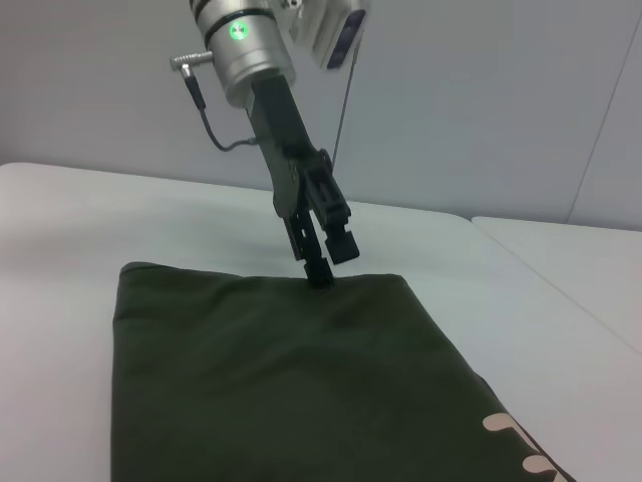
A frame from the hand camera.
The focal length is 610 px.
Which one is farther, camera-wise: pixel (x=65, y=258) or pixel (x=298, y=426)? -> Pixel (x=65, y=258), I'd say.
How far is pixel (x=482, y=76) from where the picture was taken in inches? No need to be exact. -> Roughly 33 inches.
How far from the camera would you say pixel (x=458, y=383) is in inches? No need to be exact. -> Around 17 inches.
